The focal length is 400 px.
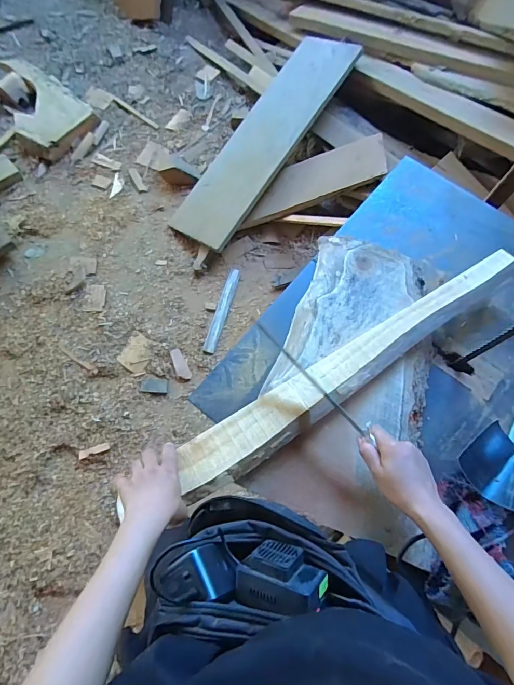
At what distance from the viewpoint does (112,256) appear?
1528 mm

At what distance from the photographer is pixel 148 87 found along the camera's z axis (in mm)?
1891

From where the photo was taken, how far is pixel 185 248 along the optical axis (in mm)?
1562

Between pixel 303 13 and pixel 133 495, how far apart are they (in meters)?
2.167

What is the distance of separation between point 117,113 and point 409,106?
125.2 cm

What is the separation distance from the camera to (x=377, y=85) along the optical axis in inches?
60.95

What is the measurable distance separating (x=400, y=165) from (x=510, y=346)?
1.349 ft

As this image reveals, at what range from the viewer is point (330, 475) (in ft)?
1.812

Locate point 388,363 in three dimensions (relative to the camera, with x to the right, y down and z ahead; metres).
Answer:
(0.193, 0.031, 0.584)

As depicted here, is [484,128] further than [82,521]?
Yes

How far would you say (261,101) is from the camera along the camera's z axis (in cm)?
166.4

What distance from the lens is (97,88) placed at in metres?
1.856

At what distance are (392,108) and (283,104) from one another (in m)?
0.428

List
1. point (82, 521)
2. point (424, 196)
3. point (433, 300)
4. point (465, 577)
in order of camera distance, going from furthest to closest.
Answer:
point (82, 521) > point (424, 196) > point (433, 300) > point (465, 577)

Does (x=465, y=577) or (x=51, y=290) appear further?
(x=51, y=290)

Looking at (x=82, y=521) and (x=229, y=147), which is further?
(x=229, y=147)

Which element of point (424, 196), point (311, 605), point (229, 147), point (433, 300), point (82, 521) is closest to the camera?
point (311, 605)

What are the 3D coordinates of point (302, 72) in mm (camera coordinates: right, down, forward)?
(184, -1096, 1615)

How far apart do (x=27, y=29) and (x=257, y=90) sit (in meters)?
1.249

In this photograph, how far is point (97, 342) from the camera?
54.84 inches

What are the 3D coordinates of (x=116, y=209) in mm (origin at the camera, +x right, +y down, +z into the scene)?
(-565, -534, 1603)

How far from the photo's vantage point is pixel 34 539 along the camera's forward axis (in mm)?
1141

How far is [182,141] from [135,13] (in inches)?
36.33
